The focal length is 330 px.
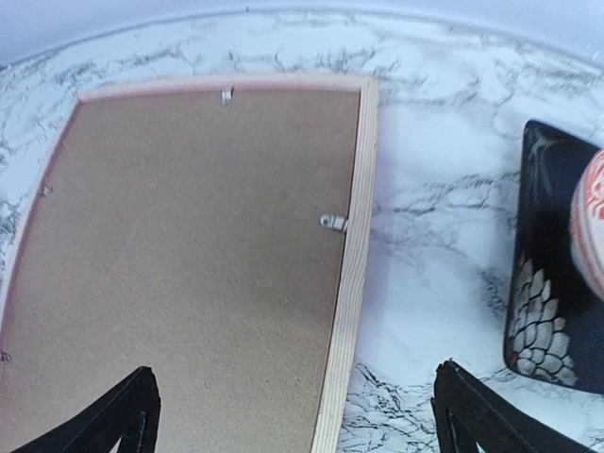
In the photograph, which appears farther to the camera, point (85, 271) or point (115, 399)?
point (85, 271)

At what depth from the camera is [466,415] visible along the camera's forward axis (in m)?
0.072

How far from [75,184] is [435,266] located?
12.35 inches

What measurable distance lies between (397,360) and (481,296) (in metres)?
0.071

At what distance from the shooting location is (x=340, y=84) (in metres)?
0.255

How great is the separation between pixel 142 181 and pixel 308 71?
17.6cm

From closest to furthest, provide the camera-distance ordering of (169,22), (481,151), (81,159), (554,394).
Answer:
1. (554,394)
2. (481,151)
3. (81,159)
4. (169,22)

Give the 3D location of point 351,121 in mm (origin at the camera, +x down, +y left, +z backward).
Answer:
(-78, -43, -235)

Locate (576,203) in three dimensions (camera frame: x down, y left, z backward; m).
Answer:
(-0.013, -0.174, -0.148)

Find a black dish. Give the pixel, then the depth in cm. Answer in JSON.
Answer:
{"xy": [557, 283], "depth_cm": 17.3}

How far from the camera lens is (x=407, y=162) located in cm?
23.1

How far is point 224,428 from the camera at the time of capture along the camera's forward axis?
175mm

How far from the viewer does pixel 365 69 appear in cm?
26.9

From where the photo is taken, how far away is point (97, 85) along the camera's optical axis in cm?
32.7

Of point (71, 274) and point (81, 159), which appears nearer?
point (71, 274)

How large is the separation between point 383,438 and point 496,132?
24.8 cm

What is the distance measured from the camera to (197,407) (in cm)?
18.2

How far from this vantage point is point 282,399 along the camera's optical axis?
17.8 centimetres
